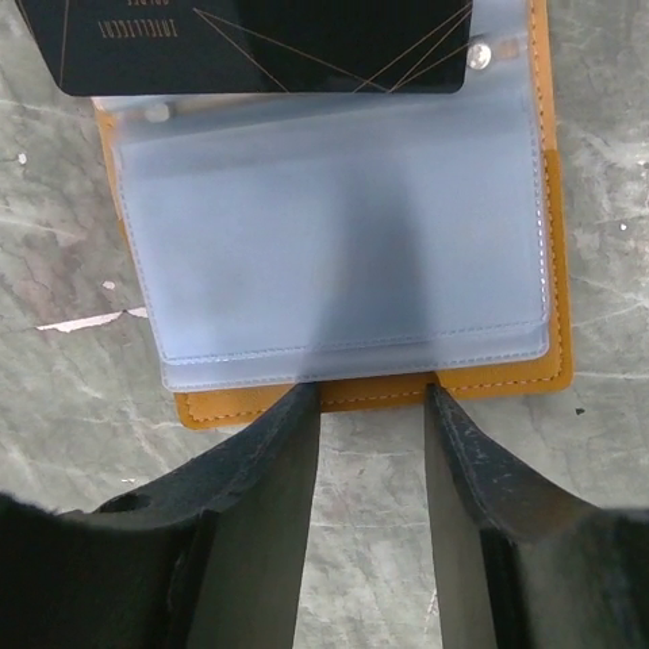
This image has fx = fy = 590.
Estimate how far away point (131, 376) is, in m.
0.160
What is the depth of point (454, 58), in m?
0.113
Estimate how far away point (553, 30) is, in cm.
12.4
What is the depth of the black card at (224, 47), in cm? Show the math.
True size ≈ 8.2 cm
Edge pixels: (39, 47), (465, 47)
Size in the image = 465 - 39 = 426 px
Distance = focal length · true size / size in the image = 590 · 8.2 / 426 = 11.4 cm
